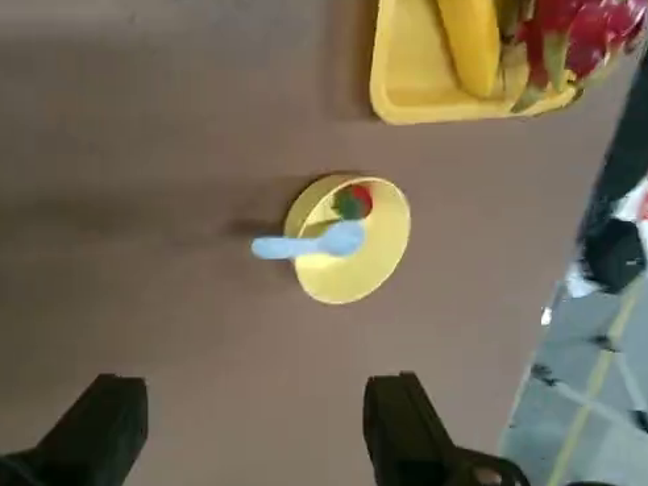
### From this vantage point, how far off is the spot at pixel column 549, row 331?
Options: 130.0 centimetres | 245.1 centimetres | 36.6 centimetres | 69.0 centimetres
245.1 centimetres

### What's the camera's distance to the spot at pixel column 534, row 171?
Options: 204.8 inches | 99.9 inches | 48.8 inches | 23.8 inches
23.8 inches

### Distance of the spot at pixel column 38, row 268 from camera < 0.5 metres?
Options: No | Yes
Yes

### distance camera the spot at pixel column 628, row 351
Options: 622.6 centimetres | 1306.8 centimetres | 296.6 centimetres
296.6 centimetres

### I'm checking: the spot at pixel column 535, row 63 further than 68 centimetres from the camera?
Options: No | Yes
No

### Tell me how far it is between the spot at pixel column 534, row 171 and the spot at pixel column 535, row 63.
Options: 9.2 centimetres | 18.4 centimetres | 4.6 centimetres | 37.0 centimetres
18.4 centimetres

